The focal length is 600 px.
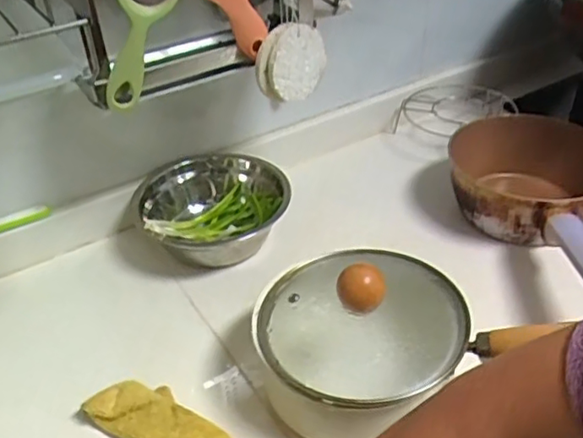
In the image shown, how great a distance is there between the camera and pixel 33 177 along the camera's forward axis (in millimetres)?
664

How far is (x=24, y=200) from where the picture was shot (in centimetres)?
66.6

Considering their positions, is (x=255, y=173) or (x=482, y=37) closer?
(x=255, y=173)

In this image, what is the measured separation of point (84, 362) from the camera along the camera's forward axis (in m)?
0.564

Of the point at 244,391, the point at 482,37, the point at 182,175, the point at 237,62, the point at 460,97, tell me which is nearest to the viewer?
the point at 244,391

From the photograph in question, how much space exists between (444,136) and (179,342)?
1.448ft

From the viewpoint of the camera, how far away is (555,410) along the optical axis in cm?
24.4

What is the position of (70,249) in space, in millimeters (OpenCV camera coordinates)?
(-262, 37, 713)

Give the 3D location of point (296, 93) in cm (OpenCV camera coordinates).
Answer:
(0.6, -13.0, 62.2)

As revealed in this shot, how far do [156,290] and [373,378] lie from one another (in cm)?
28.1

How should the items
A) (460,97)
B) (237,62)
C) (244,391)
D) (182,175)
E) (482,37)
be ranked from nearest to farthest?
(244,391) → (237,62) → (182,175) → (460,97) → (482,37)

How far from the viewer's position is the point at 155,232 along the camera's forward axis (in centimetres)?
61.6

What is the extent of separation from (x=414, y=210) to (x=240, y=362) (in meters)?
0.304

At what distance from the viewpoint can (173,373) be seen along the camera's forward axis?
0.558m

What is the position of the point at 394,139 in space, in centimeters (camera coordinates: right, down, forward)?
(14.7, -11.4, 85.8)

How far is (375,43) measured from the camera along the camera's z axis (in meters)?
0.952

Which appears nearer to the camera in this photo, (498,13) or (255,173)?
(255,173)

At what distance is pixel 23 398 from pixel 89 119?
0.296m

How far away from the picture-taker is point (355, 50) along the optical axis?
99.0cm

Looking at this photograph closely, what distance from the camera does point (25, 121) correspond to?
63.0cm

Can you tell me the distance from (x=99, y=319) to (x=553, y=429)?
1.521 feet

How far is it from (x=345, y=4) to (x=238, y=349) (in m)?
0.378
